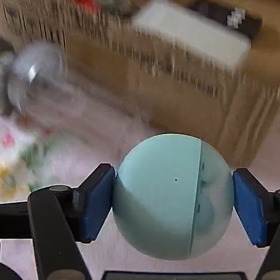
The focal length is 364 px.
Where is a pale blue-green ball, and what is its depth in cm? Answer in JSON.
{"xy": [175, 197], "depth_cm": 12.1}
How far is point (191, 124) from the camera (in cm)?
23.8
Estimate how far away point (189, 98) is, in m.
0.224
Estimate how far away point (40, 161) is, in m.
0.232
